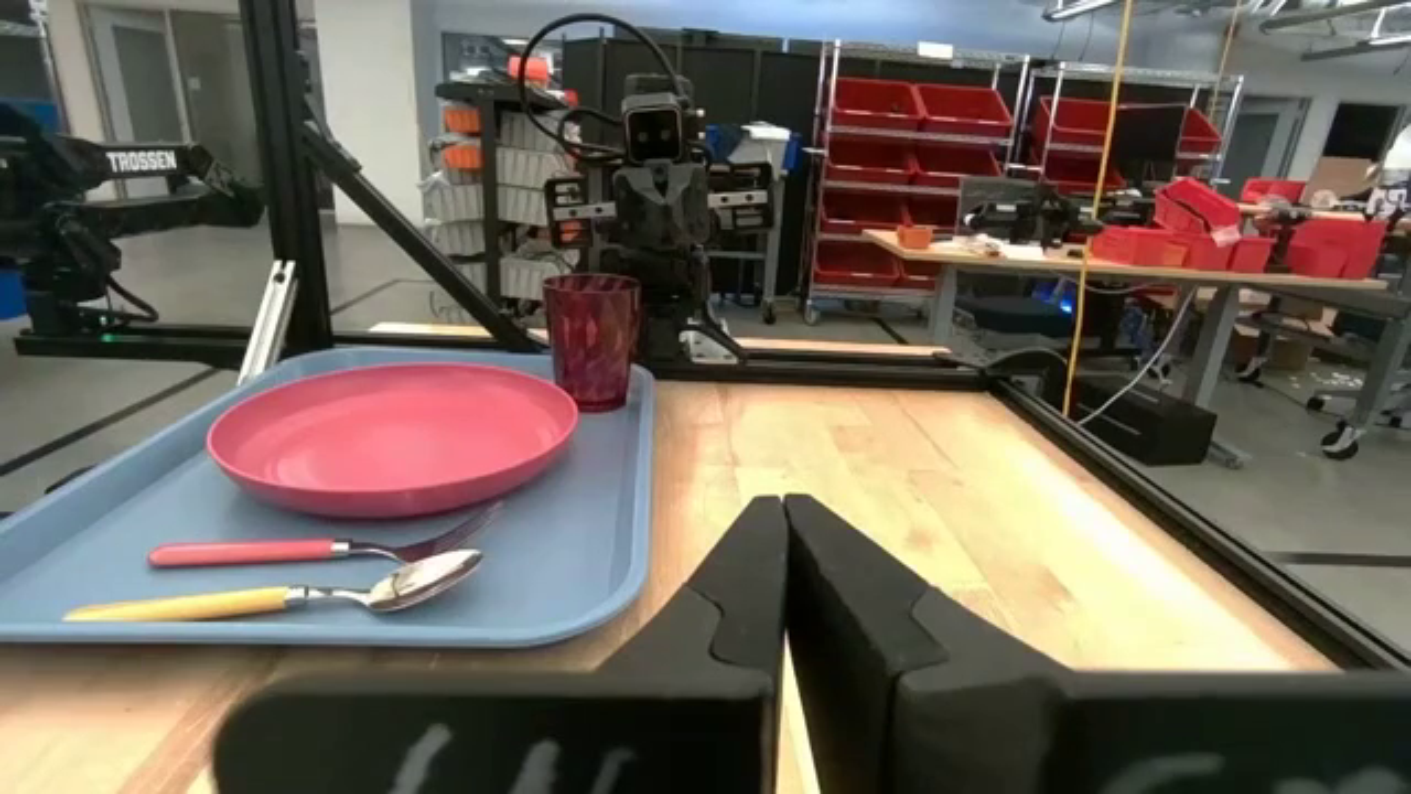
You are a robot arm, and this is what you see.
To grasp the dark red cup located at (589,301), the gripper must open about 75 millimetres.
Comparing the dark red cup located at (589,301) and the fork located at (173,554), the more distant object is the dark red cup.
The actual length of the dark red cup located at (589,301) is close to 124 millimetres.
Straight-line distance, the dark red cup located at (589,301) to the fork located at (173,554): 334 millimetres.
